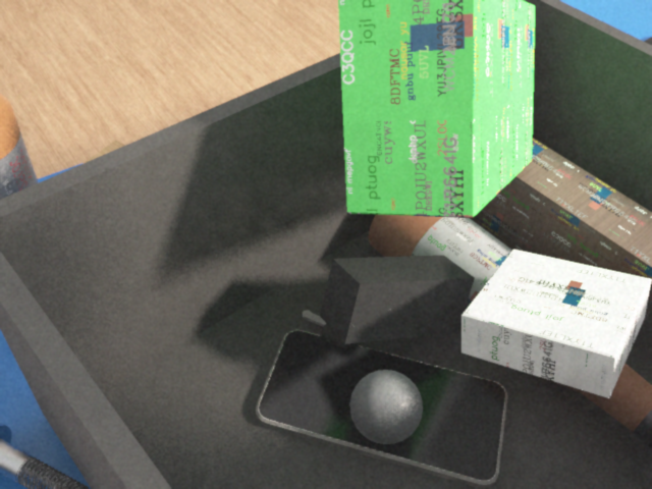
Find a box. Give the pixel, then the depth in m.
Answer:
(556, 320), 0.361 m

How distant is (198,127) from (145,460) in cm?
18.4

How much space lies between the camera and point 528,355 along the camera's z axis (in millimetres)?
362

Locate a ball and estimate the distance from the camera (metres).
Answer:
(386,406), 0.389 metres

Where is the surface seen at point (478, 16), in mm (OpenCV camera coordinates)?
(65, -98, 296)

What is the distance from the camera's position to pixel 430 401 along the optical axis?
43.7cm

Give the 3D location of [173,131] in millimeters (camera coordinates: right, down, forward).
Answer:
(-79, -58, 358)

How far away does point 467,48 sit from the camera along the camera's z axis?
29.3 cm

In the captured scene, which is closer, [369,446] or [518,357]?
[518,357]

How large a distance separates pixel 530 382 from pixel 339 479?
146 mm

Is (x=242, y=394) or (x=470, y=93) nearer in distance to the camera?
(x=470, y=93)

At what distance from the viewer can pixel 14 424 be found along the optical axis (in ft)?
1.397

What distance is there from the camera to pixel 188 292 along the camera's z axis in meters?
0.439

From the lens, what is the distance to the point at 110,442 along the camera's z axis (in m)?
0.240

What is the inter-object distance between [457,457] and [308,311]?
0.141 m

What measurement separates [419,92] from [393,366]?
209 millimetres

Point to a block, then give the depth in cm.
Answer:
(394,297), 41.2 cm

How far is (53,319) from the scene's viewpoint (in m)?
0.372

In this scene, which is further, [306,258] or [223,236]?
[306,258]

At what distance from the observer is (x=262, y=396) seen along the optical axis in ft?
1.426
